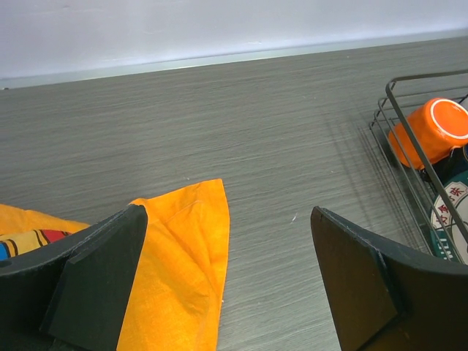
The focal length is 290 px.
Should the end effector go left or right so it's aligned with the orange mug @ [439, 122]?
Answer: right
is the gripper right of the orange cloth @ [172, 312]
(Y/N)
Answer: Y
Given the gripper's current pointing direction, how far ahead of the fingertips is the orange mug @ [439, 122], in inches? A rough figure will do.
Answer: 9
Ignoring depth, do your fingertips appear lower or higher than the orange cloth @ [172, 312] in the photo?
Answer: higher
